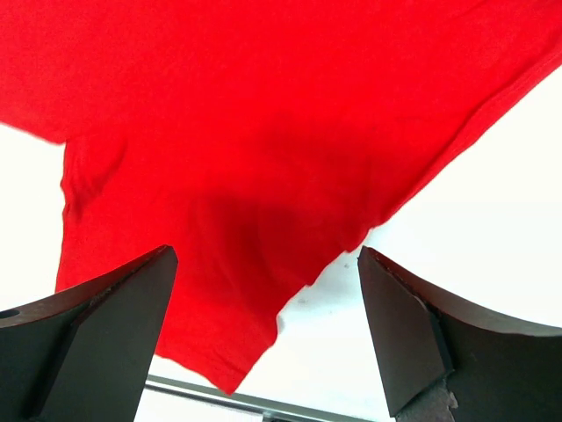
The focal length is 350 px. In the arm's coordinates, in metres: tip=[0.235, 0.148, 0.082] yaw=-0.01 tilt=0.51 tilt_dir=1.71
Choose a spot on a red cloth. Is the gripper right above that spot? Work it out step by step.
Red cloth: at (242, 134)
Where the gripper would land: (281, 198)
Gap right in the image ~ -0.023 m
Gap up in the image ~ 0.041 m
Image right, in the arm's axes = (cos(yaw), sin(yaw)) = (cos(-0.01), sin(-0.01)) = (1.000, -0.010)
Image up, in the arm's axes = (-sin(yaw), cos(yaw)) = (0.010, 1.000)
Move = gap right * image right + gap up * image up = -0.023 * (1.000, -0.010) + 0.041 * (0.010, 1.000) = (-0.023, 0.041) m
New position = tip + move = (0.235, 0.148) + (-0.023, 0.041) = (0.212, 0.189) m
Distance to move = sqrt((-0.023)**2 + 0.041**2) = 0.047 m
Lined up (within 0.02 m)? 0.047 >= 0.02, so no
